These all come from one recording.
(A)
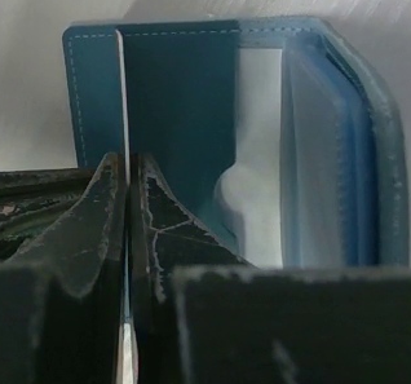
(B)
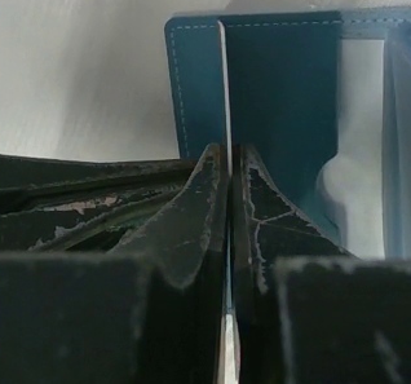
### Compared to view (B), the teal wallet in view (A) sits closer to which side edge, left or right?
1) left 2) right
1

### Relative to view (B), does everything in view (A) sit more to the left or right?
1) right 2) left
2

